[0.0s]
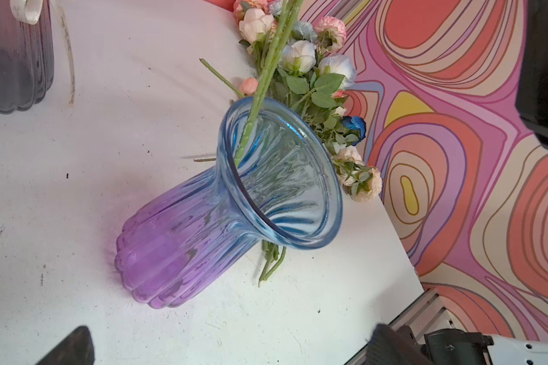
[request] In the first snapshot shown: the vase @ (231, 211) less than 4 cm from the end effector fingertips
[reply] No
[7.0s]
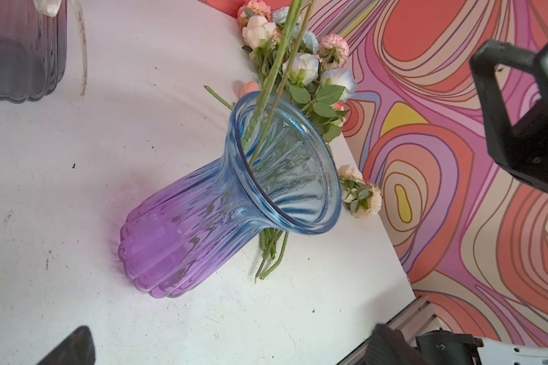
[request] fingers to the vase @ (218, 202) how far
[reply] 12.3 cm
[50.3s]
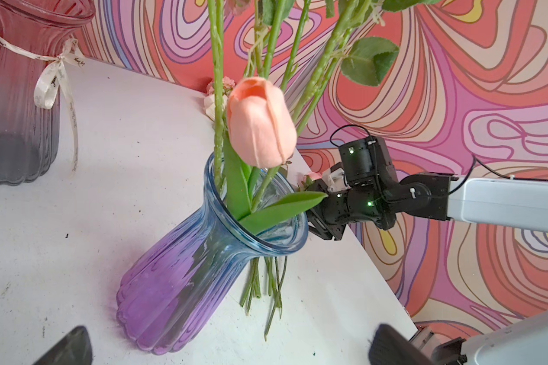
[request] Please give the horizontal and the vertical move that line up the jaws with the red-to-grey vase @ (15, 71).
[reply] 19.6 cm left, then 5.0 cm up
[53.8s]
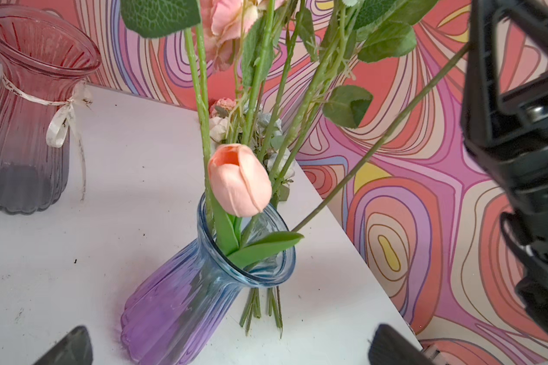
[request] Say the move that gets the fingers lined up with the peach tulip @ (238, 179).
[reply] 0.6 cm right, then 1.5 cm up
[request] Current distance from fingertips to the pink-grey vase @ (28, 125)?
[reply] 31.9 cm
